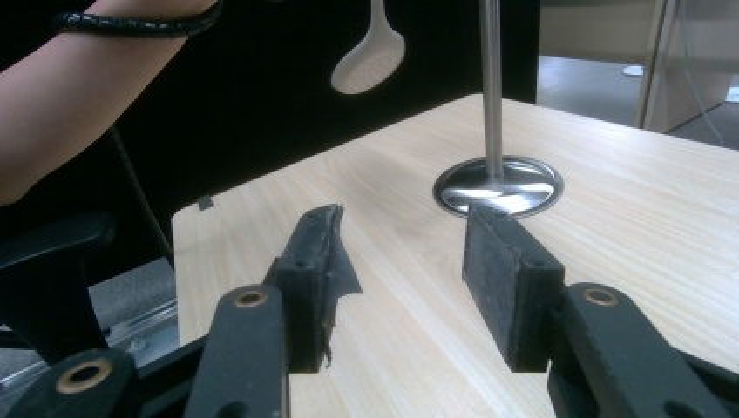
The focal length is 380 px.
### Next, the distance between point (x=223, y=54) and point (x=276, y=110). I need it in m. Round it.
around 0.21 m

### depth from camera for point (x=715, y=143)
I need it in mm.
around 1534 mm

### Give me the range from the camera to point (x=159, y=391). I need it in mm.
around 61 mm

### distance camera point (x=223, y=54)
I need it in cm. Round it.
around 106 cm

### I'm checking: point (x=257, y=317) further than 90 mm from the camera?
no

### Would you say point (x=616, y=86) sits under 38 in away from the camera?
no

